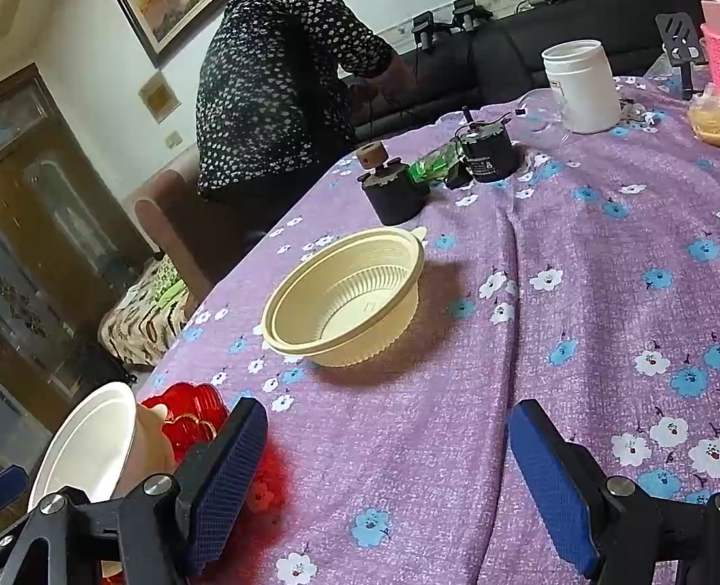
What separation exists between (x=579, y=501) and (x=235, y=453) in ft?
0.265

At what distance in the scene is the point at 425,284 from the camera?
34.1cm

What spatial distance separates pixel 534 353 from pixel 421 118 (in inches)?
55.77

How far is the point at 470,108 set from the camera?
1333 millimetres

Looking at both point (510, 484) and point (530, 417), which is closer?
point (530, 417)

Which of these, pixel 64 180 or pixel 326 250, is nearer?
pixel 326 250

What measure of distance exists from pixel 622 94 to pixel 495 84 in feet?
3.096

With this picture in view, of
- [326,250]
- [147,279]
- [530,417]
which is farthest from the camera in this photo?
[147,279]

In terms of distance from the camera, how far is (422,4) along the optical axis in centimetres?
135.8

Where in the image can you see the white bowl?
(87, 446)

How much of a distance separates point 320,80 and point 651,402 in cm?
87.9

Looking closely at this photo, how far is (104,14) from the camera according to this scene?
1.785m

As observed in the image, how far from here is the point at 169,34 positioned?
5.936 feet

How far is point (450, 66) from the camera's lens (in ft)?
4.252

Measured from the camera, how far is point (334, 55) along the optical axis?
0.802 metres

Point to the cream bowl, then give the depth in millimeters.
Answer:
[348, 296], 379 millimeters

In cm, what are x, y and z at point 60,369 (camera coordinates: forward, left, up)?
(236.8, 227.9, -56.9)

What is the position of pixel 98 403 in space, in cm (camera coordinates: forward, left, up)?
(26.2, 21.0, -8.7)

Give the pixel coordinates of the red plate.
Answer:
(185, 414)

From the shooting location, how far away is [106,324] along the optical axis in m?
2.330
